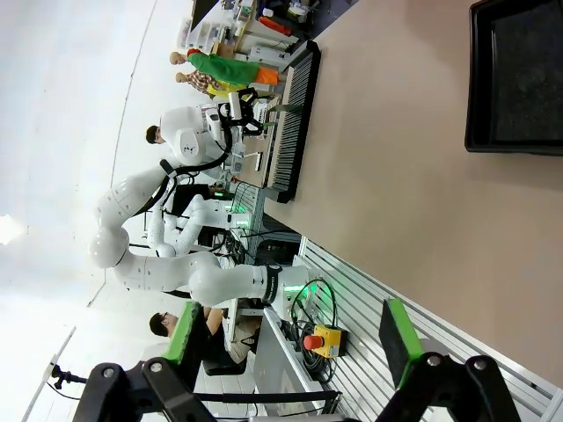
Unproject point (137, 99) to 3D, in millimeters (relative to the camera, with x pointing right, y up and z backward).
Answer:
(-2405, 1966, -4605)

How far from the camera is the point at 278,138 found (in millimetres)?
1076

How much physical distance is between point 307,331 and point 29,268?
590.1cm

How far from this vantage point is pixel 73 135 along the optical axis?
4.33 m

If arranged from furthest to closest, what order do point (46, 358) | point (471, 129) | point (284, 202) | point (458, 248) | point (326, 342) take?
point (46, 358)
point (284, 202)
point (326, 342)
point (458, 248)
point (471, 129)

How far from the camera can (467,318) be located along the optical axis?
288 mm

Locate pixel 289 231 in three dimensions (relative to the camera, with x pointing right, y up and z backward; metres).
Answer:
(0.048, -0.091, -2.164)

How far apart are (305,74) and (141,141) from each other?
4705 millimetres

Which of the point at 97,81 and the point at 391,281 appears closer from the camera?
the point at 391,281

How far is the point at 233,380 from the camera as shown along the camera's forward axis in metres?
3.33

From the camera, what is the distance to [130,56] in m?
4.35

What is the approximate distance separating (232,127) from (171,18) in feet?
16.42

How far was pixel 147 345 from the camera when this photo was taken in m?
3.68

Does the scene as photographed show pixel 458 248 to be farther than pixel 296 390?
No

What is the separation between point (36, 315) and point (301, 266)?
4.42 meters

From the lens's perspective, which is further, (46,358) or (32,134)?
(32,134)

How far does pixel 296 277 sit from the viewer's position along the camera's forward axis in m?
1.03

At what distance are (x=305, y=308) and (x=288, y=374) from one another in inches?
9.35

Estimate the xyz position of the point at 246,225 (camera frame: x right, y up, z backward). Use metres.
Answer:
(-0.246, -0.049, -2.148)

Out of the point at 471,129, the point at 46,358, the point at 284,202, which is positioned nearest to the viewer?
the point at 471,129

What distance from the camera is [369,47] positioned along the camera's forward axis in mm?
568

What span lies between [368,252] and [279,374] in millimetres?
753

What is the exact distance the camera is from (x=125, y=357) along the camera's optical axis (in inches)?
129.78
